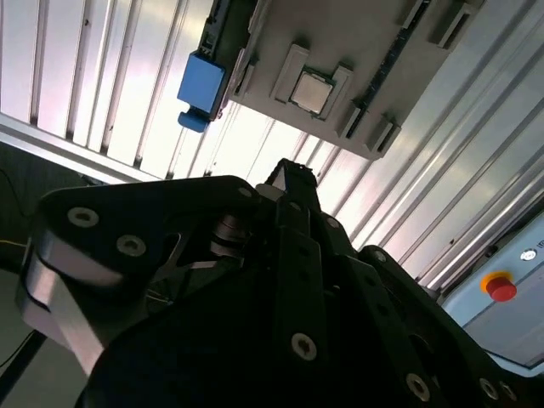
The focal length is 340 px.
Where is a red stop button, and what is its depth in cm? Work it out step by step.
Pixel: (501, 289)
Edges: (501, 277), (501, 301)
Apparent span = 301 - 277 = 24 px
True span ≈ 2.8 cm
Depth = focal length × true span / apparent span = 340 × 2.8 / 24 = 39.7 cm
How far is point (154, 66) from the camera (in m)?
0.34
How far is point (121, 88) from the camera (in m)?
0.35
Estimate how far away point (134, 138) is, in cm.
38.1
